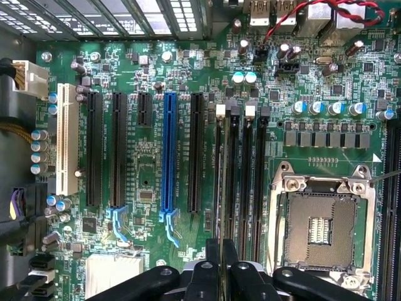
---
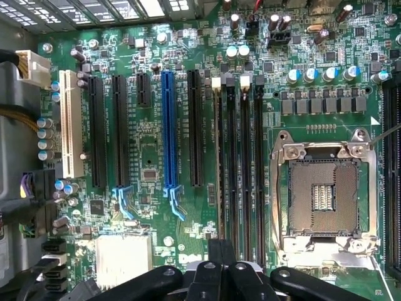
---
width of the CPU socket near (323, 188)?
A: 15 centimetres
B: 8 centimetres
B: 8 centimetres
